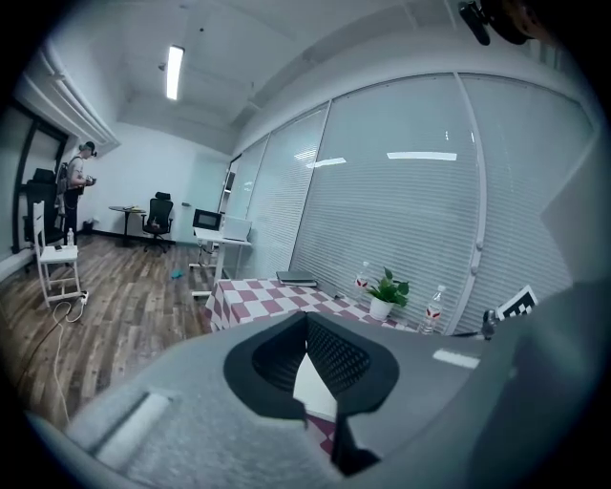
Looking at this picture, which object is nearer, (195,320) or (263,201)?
(195,320)

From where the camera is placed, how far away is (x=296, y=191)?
1.225 m

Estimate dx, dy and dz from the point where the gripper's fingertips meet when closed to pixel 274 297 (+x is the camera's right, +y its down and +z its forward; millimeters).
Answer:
(-137, 176, 467)

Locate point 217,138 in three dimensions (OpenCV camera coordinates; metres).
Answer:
(-2.174, -2.598, 2.774)

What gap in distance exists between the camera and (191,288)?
1.547 meters

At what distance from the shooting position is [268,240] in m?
1.429

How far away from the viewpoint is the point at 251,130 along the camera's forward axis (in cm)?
244.7

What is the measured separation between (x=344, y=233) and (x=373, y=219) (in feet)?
0.652

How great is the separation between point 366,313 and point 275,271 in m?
0.887

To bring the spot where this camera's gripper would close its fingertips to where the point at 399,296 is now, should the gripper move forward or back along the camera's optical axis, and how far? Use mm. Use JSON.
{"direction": "forward", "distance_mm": 426}

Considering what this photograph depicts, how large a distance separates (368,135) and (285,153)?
95.9cm

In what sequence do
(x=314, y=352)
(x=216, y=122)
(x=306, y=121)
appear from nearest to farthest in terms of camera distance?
1. (x=314, y=352)
2. (x=306, y=121)
3. (x=216, y=122)

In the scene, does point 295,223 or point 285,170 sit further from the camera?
point 285,170

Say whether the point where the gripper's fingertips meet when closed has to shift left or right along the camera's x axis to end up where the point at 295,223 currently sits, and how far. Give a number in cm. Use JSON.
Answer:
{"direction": "left", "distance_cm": 8.8}

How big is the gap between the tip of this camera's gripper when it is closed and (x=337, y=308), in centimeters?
56.6

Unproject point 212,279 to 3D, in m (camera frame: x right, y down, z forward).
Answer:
(-1.431, 0.564, 1.972)

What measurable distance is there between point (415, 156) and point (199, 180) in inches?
154.70

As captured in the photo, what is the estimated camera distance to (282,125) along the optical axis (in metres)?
1.624

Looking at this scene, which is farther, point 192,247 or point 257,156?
point 192,247

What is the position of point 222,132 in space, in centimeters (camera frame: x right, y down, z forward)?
(-207.5, -279.7, 282.0)

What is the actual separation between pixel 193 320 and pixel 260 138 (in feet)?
8.769

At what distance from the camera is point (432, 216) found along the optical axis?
54.8cm

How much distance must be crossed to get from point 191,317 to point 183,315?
0.281ft

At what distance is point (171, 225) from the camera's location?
2.565m

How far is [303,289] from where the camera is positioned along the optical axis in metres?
0.739

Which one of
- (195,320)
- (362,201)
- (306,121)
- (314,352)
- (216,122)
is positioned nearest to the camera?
(314,352)

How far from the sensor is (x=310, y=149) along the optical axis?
117.8 centimetres
